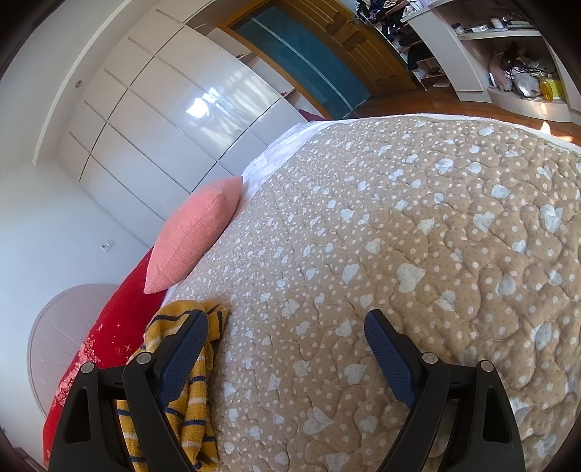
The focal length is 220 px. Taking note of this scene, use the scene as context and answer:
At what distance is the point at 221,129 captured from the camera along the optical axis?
5.526 ft

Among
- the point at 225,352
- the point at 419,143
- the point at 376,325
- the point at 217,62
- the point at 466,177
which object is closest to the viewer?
the point at 376,325

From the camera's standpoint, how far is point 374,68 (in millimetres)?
1680

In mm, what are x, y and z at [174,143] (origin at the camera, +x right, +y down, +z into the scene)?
(-961, -928, 1637)

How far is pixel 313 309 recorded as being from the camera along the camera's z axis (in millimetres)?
198

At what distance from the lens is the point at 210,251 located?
616 millimetres

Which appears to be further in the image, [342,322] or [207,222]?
[207,222]

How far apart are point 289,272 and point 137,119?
213.3 cm

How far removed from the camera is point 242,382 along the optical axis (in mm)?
202

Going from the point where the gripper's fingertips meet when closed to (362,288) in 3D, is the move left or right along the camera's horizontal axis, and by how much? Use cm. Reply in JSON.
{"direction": "right", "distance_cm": 6.1}

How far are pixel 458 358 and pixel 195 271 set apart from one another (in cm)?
64.1

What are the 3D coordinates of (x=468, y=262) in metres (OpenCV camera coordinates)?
(0.118, 0.008, 0.109)

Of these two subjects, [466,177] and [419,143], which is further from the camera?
[419,143]

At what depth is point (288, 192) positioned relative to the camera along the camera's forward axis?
449 mm

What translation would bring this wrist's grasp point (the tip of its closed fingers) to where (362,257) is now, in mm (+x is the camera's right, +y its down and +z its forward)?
(67, -29, 59)

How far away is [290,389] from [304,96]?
2.653 meters

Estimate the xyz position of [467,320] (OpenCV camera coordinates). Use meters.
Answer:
(0.104, 0.040, 0.092)

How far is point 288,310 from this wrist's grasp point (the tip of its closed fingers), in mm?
98

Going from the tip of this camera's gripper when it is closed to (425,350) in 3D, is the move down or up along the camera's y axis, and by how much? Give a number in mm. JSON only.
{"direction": "down", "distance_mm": 22}

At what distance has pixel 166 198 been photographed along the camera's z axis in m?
1.826

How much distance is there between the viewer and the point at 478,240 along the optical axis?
11.0cm

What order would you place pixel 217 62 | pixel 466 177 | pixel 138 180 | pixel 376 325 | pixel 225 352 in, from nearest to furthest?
pixel 376 325
pixel 466 177
pixel 225 352
pixel 217 62
pixel 138 180

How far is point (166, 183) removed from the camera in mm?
1772

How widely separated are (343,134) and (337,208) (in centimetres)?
25.3

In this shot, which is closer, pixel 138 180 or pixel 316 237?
pixel 316 237

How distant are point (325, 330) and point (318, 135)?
570 mm

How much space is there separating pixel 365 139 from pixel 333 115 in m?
2.517
